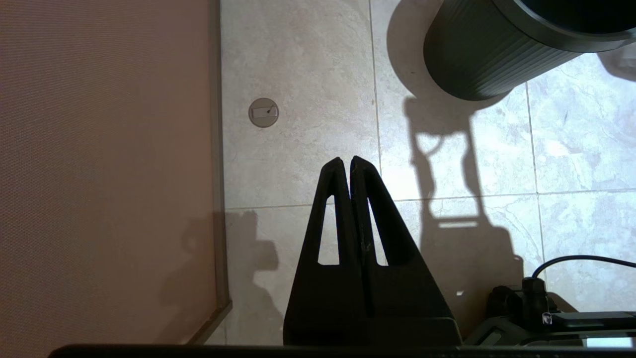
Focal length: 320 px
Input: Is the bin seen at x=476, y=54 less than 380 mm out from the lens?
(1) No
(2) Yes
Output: 1
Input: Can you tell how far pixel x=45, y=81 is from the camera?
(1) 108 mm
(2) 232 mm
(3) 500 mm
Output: 2
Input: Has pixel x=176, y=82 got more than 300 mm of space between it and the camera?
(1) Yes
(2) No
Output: 1
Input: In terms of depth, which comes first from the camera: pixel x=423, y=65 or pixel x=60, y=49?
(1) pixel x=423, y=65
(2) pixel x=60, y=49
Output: 2
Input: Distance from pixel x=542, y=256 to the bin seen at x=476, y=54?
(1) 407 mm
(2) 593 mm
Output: 1
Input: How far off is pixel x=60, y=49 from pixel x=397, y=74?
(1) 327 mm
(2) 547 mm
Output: 2
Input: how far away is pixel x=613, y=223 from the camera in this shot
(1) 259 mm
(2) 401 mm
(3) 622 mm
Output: 3
